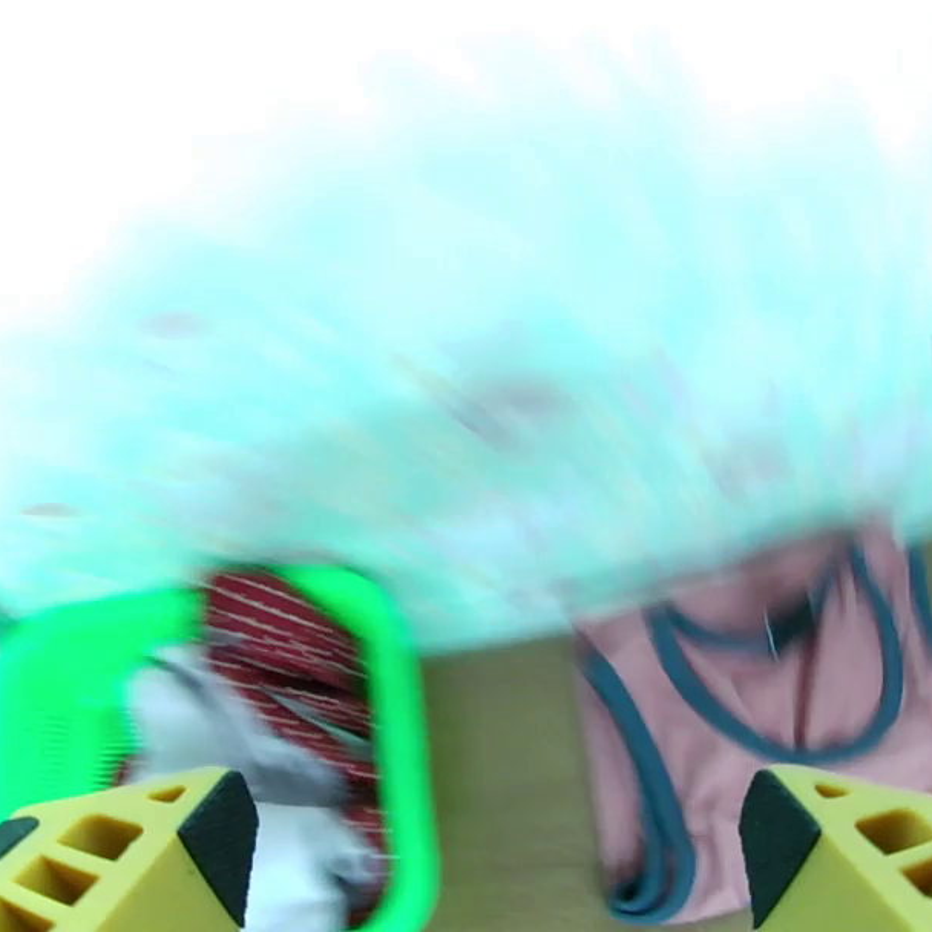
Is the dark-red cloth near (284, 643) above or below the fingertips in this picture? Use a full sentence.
The dark-red cloth near (284, 643) appears above the fingertips in the picture.
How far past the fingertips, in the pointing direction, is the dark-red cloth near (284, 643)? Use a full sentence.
In the gripper's forward direction, the gap from the tips to the dark-red cloth near (284, 643) measures 24.8 centimeters.
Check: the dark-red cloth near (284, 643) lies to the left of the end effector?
Yes.
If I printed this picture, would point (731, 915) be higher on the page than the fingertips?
No.
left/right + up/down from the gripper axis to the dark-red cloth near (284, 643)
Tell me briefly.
Shift 14.7 centimeters left and 19.1 centimeters down.
